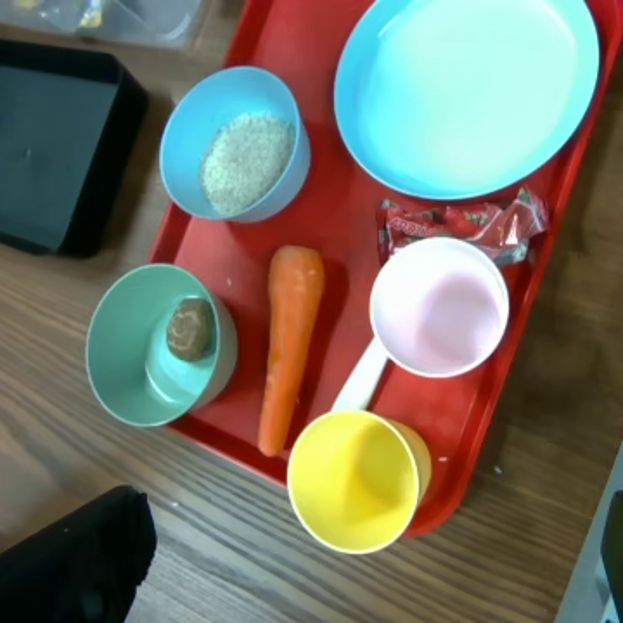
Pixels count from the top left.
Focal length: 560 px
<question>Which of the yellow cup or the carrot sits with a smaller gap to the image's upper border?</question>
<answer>the carrot</answer>
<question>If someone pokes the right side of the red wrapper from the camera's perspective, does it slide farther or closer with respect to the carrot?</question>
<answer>closer</answer>
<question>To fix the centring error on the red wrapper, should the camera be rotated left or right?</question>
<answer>right</answer>
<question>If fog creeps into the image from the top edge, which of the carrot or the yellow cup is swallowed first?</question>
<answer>the carrot</answer>
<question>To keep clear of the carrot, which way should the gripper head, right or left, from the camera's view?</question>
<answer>right</answer>
